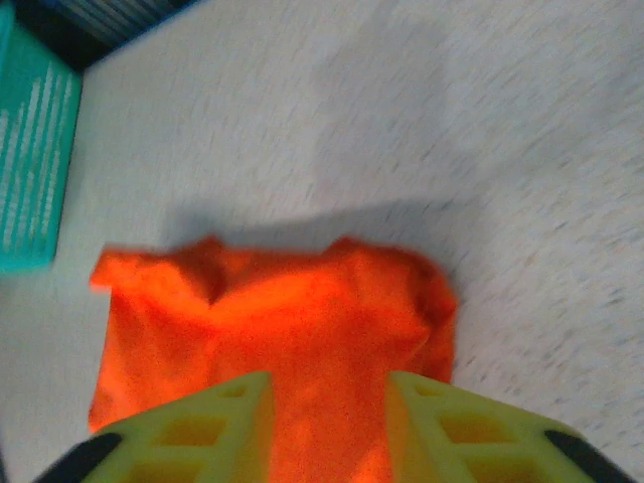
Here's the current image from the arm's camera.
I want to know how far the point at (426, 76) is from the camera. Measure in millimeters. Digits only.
275
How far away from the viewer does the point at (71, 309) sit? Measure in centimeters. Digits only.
46.4
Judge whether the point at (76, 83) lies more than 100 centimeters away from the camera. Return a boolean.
false
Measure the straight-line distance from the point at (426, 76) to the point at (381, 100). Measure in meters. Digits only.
0.035
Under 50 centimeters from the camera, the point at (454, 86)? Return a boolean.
true
